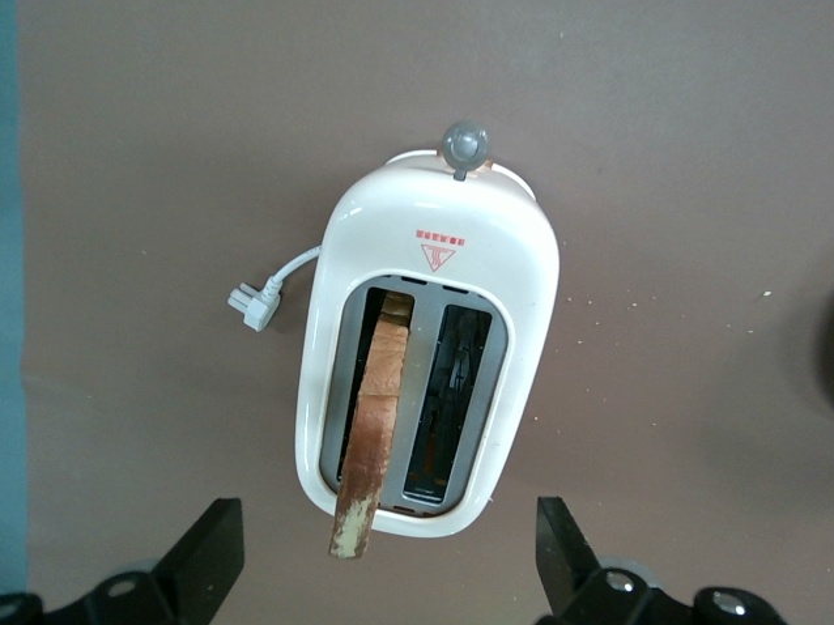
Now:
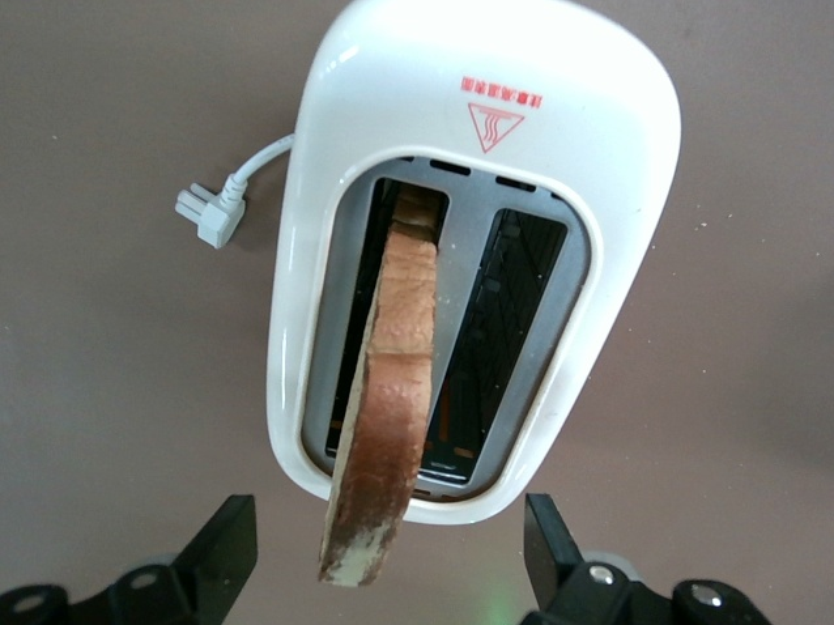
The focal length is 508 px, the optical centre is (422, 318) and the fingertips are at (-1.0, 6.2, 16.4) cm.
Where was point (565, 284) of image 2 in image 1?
[495, 352]
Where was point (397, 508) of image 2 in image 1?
[376, 487]
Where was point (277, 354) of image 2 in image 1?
[303, 405]
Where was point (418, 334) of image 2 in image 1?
[390, 383]
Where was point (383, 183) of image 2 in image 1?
[373, 290]
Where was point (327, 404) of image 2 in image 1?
[337, 443]
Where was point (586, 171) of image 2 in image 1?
[497, 282]
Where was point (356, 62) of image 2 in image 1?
[356, 219]
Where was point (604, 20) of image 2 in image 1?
[503, 192]
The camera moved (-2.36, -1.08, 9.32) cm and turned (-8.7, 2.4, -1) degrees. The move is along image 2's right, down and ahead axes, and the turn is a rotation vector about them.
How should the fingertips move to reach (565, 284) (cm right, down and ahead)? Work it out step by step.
Same point in image 1: (495, 352)
Lens distortion: small
Corrected for the turn = (495, 352) rotated by (8.7, -2.4, 1) degrees = (474, 276)
Disparity in x = 474 - 565 = -91 px
Pixels from centre = 474 - 422 = 52 px
Depth = (focal length · move right - pixels from centre · move ahead) / disparity = (508 · (-2.36) - 52 · 9.32) / (-91) = (-1198.88 - 484.64) / (-91) = -1683.52 / (-91) = 18.5 cm
Right of the camera = (x - centre x) · depth / focal length = (565 - 422) · 18.5 / 508 = 5.2 cm
Down from the camera = (y - centre y) · depth / focal length = (284 - 318) · 18.5 / 508 = -1.2 cm
Offset = (right, down, depth) - fingertips = (5.2, -1.2, 18.5) - (-1.0, 6.2, 16.4) = (6.2, -7.4, 2.1) cm
Between the fingers? no
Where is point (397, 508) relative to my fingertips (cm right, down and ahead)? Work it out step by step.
Same point in image 1: (376, 487)
Lens distortion: small
Corrected for the turn = (376, 487) rotated by (8.7, -2.4, 1) degrees = (354, 404)
Disparity in y = 404 - 508 = -104 px
Pixels from centre = 404 - 318 = 86 px
Depth = (focal length · move down - pixels from centre · move ahead) / disparity = (508 · (-1.08) - 86 · 9.32) / (-104) = (-548.64 - 801.52) / (-104) = -1350.16 / (-104) = 13.0 cm
Right of the camera = (x - centre x) · depth / focal length = (397 - 422) · 13.0 / 508 = -0.6 cm
Down from the camera = (y - centre y) · depth / focal length = (508 - 318) · 13.0 / 508 = 4.9 cm
Offset = (right, down, depth) - fingertips = (-0.6, 4.9, 13.0) - (-1.0, 6.2, 16.4) = (0.4, -1.3, -3.4) cm
Between the fingers? maybe
